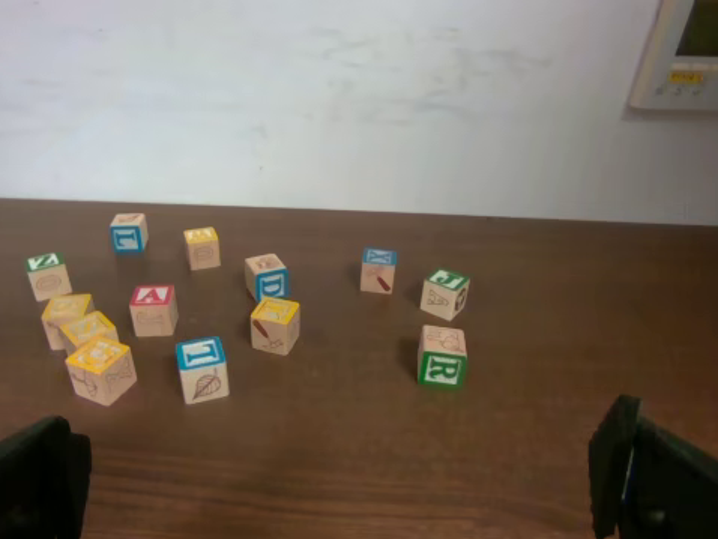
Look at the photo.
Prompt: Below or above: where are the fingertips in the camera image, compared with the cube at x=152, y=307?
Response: In the camera image, the fingertips are below the cube at x=152, y=307.

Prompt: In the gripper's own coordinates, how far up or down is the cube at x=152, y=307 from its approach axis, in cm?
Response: It's 11.5 cm down in the gripper's frame.

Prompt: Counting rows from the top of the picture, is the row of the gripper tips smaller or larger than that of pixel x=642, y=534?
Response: The row number is smaller for the gripper tips.

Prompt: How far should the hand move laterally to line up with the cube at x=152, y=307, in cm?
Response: Around 12.9 cm left.

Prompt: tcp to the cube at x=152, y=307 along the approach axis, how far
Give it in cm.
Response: 26.3 cm forward.

